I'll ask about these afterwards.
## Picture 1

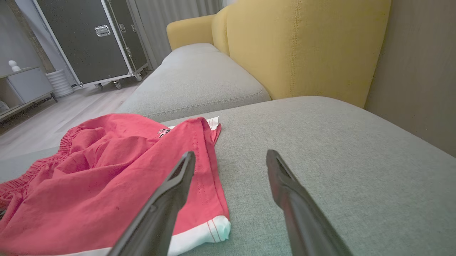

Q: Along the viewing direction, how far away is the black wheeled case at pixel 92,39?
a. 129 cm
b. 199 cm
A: b
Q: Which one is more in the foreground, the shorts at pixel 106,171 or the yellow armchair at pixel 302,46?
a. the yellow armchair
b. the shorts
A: b
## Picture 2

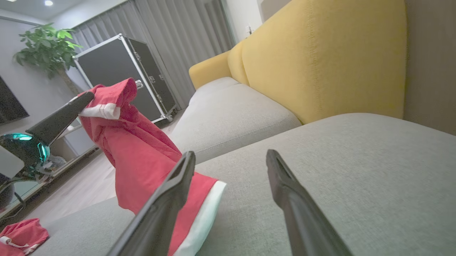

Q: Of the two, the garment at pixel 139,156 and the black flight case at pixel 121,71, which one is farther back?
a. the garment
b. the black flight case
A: b
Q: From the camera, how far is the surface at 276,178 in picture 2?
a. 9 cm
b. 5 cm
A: a
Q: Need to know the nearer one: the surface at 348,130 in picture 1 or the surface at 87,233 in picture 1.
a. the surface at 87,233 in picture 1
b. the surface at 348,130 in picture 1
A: a
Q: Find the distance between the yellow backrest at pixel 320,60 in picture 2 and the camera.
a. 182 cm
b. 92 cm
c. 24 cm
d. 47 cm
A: d
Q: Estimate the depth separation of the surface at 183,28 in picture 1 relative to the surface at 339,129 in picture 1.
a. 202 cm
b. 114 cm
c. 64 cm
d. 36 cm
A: a
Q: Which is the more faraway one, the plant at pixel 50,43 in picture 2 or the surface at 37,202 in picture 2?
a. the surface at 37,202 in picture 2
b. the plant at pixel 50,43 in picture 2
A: b
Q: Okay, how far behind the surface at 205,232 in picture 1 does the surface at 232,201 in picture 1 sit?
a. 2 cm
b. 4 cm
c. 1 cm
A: b
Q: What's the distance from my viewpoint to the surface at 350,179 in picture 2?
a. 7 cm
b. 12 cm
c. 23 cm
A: c
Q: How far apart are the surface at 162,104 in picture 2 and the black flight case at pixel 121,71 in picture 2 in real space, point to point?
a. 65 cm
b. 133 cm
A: a
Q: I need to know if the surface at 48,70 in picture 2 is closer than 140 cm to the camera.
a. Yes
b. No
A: b
